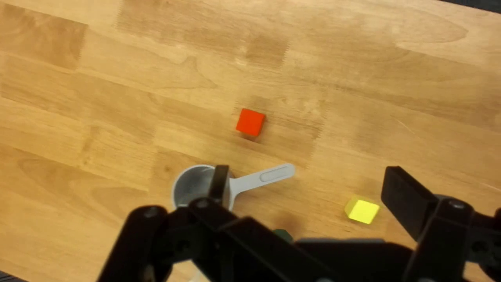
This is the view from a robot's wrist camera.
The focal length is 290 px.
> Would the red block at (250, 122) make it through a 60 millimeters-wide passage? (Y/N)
Y
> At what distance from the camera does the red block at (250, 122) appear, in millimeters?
401 millimeters
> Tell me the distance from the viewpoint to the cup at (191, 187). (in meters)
0.44 meters
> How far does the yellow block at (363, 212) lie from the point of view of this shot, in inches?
15 inches
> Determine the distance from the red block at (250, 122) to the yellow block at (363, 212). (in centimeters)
19 centimeters
